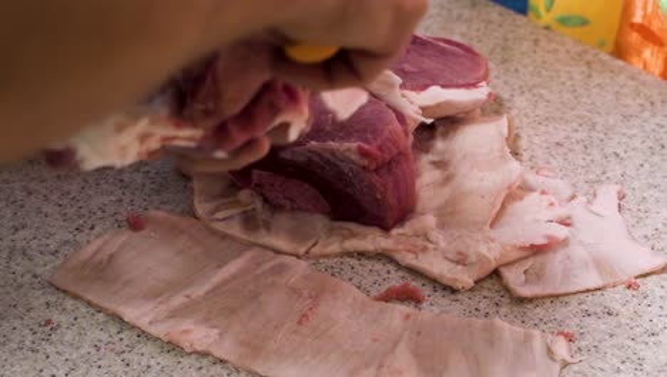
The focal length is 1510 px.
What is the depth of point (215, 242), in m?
1.35
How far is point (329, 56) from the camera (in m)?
0.86
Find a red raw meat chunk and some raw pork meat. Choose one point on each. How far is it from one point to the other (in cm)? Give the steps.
Red raw meat chunk: at (342, 167), depth: about 132.3 cm
Raw pork meat: at (433, 217), depth: about 135.5 cm
Difference in the image plane: about 9.3 cm
Depth difference = 135.5 - 132.3 = 3.2 cm
Total distance = sqrt(difference in the image plane^2 + depth difference^2) = sqrt(9.3^2 + 3.2^2) = 9.8 cm
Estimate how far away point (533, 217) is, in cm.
136.6
